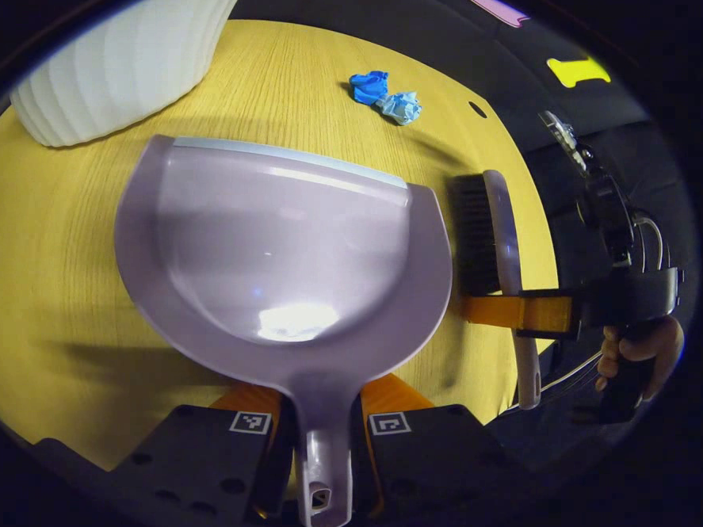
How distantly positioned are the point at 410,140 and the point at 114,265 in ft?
1.03

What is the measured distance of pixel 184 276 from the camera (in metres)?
0.12

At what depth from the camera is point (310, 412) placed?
94 millimetres

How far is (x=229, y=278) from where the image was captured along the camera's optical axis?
0.14 meters

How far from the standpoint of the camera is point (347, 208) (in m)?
0.18

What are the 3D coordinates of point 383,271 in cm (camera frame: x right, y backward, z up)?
(2.2, -17.7, -0.6)

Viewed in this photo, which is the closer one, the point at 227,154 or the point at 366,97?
the point at 227,154

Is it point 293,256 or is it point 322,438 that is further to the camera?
point 293,256

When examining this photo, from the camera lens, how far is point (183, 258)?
126 mm

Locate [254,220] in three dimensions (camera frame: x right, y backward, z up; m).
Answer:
(-0.060, -0.150, 0.031)

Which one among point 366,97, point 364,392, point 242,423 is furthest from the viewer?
point 366,97

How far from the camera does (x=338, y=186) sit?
17.3 cm

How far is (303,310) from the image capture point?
0.15 metres

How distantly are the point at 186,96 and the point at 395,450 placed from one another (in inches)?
11.54

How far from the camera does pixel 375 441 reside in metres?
0.06

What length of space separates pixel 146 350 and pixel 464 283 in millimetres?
292

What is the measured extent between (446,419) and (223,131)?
0.797ft

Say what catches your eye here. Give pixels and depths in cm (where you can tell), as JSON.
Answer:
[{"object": "yellow table", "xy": [43, 296]}, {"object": "dustpan", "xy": [280, 257], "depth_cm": 15.4}]
